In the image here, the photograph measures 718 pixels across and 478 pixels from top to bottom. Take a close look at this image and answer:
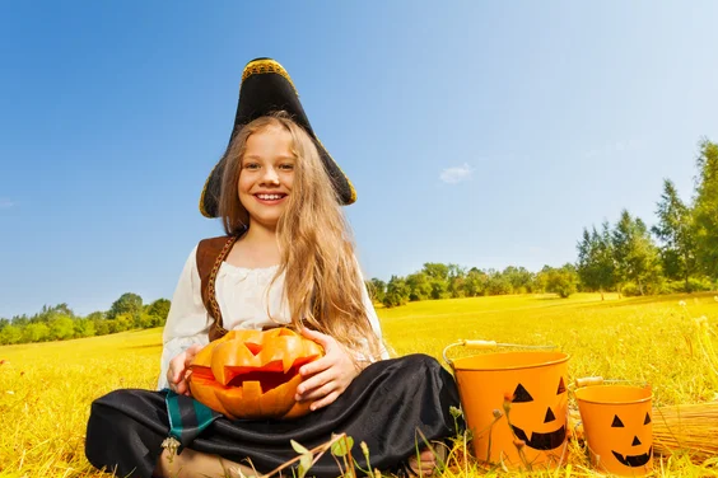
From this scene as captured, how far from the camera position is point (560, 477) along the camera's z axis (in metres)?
1.99

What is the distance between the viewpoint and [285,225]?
281 cm

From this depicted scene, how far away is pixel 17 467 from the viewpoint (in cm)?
243

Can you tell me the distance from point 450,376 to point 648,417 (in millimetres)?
817

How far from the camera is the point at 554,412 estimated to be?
2.05 meters

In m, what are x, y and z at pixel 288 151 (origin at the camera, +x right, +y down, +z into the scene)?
(-0.40, -0.50, 2.87)

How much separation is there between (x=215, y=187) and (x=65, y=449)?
1680mm

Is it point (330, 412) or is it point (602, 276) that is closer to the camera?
point (330, 412)

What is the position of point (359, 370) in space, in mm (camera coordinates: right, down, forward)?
(3, 636, 2415)

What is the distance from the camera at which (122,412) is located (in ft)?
6.83

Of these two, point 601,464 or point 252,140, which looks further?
point 252,140

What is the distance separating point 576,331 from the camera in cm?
678

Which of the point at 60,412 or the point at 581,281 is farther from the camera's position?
the point at 581,281

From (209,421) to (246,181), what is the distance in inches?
51.9

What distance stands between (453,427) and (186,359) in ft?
4.11

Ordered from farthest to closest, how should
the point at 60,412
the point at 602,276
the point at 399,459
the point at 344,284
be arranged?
the point at 602,276 > the point at 60,412 > the point at 344,284 > the point at 399,459

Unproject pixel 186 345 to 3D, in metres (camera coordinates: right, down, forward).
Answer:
(-0.94, 0.58, 2.73)

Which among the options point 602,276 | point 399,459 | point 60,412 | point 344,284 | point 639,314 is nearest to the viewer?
point 399,459

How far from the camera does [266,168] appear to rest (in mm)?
2823

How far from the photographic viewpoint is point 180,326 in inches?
111

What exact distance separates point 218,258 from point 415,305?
96.9 feet

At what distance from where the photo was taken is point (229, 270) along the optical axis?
2.80m

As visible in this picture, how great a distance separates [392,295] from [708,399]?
28.7 m
